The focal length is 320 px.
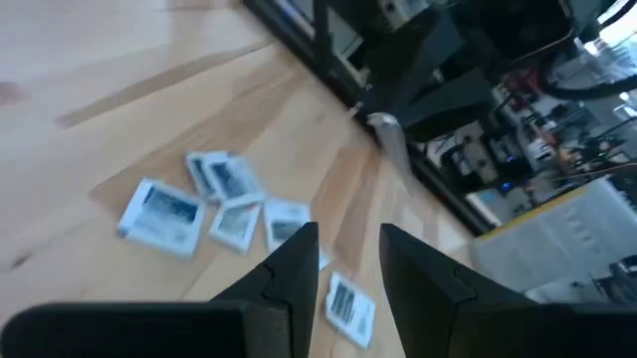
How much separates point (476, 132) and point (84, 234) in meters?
0.26

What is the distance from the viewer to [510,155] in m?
0.21

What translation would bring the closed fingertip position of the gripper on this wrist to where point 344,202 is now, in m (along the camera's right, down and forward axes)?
(0.021, 0.008, 0.278)

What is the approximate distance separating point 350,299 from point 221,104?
0.771 feet

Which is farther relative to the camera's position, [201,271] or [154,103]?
[154,103]

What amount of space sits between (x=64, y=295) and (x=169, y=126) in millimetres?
152

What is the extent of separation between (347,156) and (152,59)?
263 millimetres

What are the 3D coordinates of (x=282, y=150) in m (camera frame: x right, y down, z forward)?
(-0.041, -0.033, 0.363)

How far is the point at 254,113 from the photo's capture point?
0.37 meters

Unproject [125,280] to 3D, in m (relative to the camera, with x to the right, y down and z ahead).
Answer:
(-0.115, 0.060, 0.191)

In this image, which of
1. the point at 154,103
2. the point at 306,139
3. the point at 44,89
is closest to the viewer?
the point at 44,89

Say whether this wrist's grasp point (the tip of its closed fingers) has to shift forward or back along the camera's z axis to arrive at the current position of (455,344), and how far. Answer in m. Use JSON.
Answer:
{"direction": "back", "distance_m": 0.050}

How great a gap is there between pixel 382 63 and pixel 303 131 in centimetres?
24.1

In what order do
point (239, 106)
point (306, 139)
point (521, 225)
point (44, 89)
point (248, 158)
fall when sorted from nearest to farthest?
1. point (44, 89)
2. point (248, 158)
3. point (239, 106)
4. point (306, 139)
5. point (521, 225)

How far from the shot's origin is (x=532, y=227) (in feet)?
1.59

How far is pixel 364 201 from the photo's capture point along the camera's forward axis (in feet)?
1.37

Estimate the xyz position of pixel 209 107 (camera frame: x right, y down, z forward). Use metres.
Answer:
(-0.110, -0.073, 0.323)

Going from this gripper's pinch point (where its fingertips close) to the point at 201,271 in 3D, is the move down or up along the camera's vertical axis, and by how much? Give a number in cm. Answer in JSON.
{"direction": "down", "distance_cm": 4.6}

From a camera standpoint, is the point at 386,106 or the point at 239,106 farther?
the point at 239,106

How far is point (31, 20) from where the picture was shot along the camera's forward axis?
245 mm

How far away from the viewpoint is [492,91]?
197 mm

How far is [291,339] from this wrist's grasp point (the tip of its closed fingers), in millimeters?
54

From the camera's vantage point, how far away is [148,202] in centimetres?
22.7

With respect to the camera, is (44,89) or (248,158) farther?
(248,158)

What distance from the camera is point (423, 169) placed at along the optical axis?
573 millimetres

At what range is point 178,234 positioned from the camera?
229mm

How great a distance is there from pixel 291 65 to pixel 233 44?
0.339ft
